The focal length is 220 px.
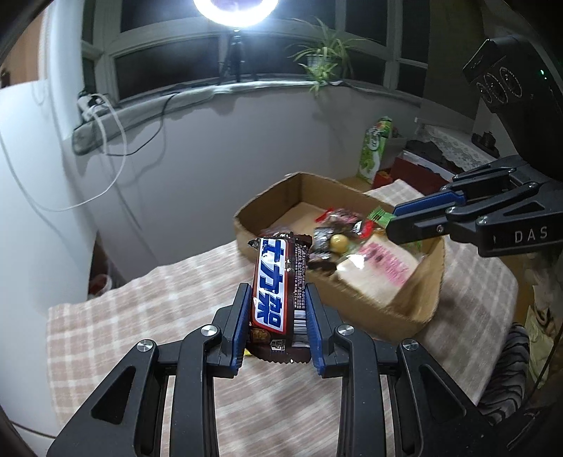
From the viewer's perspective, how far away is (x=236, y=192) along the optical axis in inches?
28.35

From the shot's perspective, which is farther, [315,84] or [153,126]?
[315,84]

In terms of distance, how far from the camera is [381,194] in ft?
1.393

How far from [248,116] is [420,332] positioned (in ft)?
2.142

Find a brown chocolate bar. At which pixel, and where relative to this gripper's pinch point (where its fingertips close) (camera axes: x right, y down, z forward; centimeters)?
[278,281], offset (0.1, -0.9, -1.5)

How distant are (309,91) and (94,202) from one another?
76.7 centimetres

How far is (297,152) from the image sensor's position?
29.05 inches

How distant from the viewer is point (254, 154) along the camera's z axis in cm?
66.4

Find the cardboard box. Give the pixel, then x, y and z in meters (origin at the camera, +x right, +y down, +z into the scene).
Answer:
[419, 292], at (0.185, 0.077, 0.232)

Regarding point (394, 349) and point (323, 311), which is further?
point (323, 311)

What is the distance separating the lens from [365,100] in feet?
2.362

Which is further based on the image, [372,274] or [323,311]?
[372,274]

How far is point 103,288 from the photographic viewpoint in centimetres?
49.2

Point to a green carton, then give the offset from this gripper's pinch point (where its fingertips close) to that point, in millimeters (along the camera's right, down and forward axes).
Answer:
(373, 148), offset (423, -412, 703)

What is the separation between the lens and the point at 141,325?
211mm

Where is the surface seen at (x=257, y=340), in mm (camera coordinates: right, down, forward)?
(-10, 54, 100)

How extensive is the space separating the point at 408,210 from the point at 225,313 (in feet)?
0.482

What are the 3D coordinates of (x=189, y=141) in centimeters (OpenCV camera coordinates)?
(-24.7, -26.1, 53.7)

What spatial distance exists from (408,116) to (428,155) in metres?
0.240

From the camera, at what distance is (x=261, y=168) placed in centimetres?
71.0
